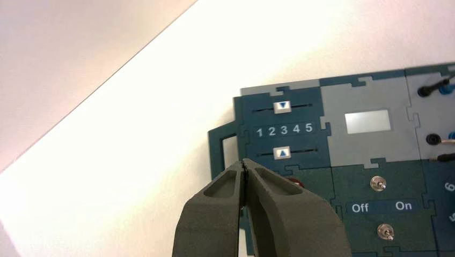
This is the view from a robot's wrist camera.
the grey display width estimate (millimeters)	25
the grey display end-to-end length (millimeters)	49
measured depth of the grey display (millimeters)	276
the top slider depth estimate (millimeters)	286
